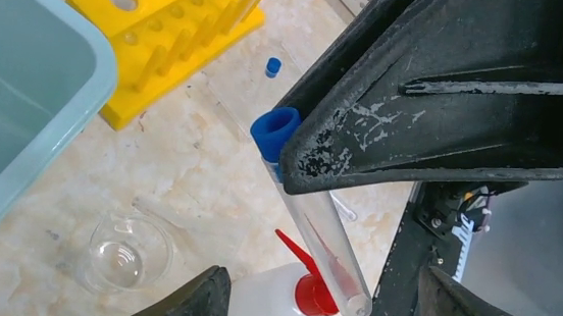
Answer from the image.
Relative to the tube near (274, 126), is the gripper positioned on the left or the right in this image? right
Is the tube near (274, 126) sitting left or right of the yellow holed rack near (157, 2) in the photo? right
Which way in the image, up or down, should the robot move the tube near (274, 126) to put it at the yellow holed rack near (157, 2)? up
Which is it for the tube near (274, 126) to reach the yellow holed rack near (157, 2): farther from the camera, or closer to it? farther
